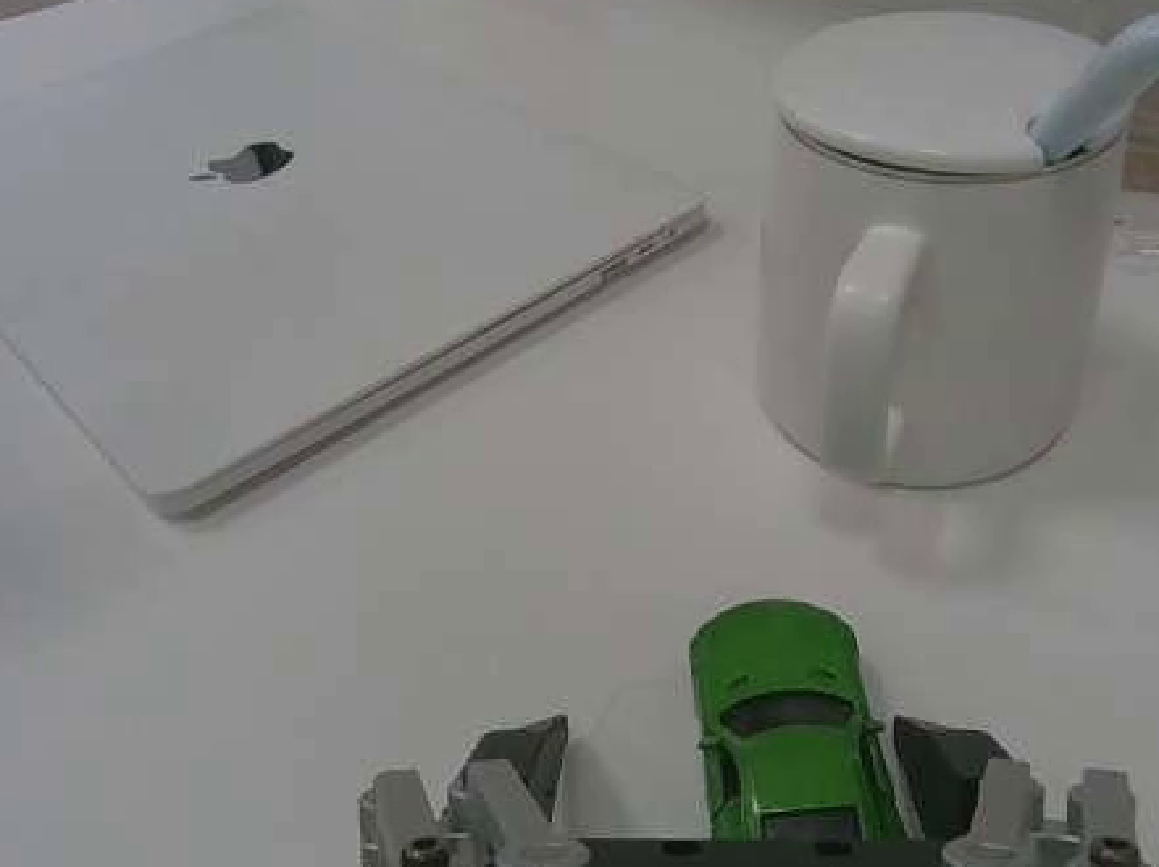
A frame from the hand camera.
Ignore everything else; how wide is the white lidded mug, in cm? A rough figure will do. Tell me briefly.

The width of the white lidded mug is 8 cm.

What's the biggest dimension of the white lidded mug, in cm? A rough figure will do. Use a full sentence.

The estimate for the length of the white lidded mug is 12 cm.

which one is more distant the laptop or the tiny green toy car
Use a full sentence.

Between the laptop and the tiny green toy car, the more distant from the lens is the laptop.

Distance, the tiny green toy car to the white table, in cm? A rough figure will do. Use a full sentence.

The Euclidean distance from the tiny green toy car to the white table measures 13 cm.

Camera-to-white lidded mug range, in cm? A rough figure will do. Use a full sentence.

The white lidded mug appears at a camera distance of 22 cm.

